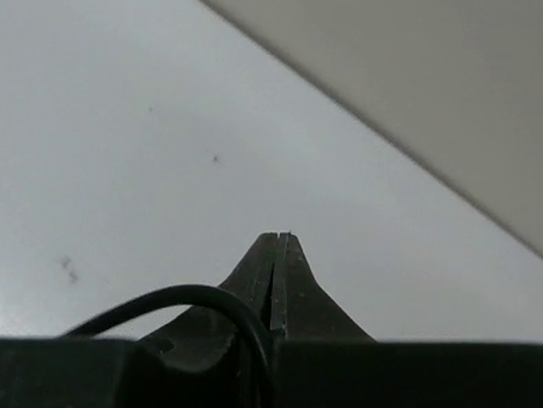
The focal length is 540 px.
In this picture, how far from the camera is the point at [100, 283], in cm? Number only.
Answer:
46.2
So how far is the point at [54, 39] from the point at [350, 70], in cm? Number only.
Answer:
30.0
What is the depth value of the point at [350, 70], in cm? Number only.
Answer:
54.4
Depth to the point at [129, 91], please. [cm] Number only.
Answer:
53.7
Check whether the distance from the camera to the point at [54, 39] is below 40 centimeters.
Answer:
No.
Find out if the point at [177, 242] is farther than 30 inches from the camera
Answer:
No.
